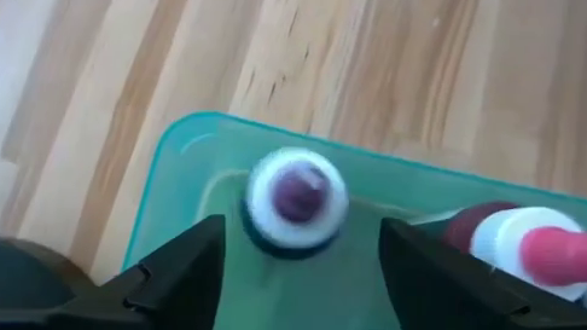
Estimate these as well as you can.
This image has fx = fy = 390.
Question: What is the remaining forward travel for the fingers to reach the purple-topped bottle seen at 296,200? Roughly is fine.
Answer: 0.05 m

